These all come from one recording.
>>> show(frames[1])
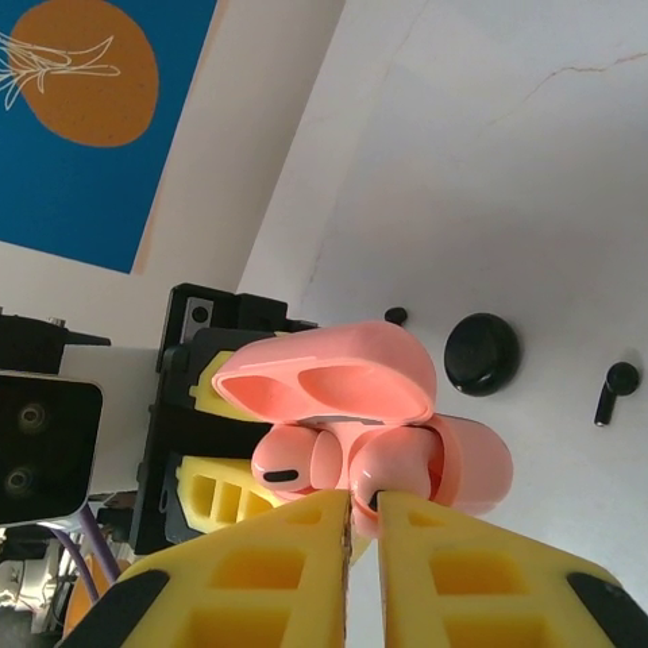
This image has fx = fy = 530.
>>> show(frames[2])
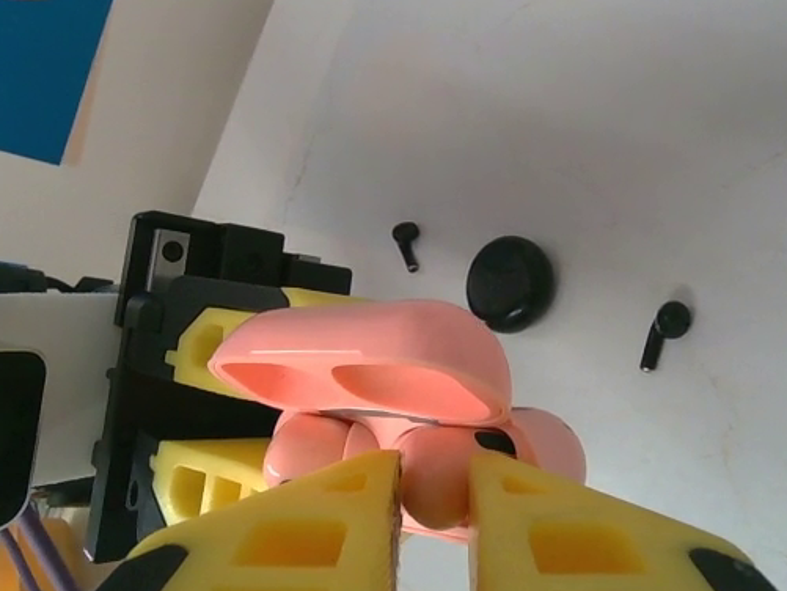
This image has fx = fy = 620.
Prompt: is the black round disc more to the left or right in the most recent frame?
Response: right

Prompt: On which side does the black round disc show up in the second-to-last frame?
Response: right

